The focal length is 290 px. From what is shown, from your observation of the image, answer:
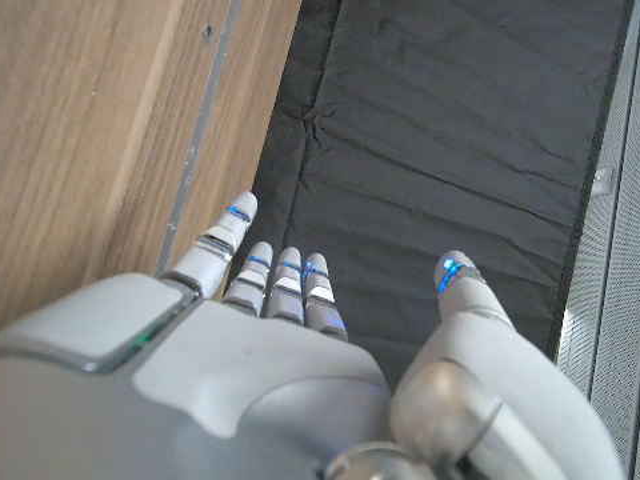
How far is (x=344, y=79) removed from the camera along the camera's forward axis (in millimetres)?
674

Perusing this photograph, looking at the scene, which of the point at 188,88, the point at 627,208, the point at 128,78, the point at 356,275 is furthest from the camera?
the point at 627,208

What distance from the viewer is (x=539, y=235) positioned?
74.3 centimetres

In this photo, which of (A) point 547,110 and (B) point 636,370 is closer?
(A) point 547,110

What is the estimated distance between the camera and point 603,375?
3.925 ft

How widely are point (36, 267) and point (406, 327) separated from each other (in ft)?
2.155

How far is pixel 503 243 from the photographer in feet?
2.393

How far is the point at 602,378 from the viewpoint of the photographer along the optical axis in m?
1.198

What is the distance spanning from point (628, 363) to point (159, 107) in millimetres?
1748

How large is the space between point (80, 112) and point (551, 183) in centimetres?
95.4

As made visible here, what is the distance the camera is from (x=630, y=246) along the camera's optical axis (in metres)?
1.231

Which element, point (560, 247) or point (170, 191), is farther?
point (560, 247)

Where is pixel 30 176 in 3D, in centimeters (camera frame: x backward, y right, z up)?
(-13.0, -11.6, 2.3)

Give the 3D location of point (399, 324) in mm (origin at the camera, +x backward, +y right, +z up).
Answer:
(-678, 189, -185)

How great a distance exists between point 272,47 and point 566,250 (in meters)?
0.848

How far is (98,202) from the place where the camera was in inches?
6.74

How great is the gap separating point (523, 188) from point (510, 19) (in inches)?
16.34

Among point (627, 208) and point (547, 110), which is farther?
point (627, 208)

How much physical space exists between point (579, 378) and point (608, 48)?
50.73 inches

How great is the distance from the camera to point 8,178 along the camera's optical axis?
0.122 metres

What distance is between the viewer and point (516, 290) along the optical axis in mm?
733

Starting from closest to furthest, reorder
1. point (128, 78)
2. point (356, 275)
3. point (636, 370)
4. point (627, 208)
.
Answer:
point (128, 78), point (356, 275), point (636, 370), point (627, 208)

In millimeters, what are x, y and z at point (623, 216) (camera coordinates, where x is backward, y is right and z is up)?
(-1292, 1439, 102)
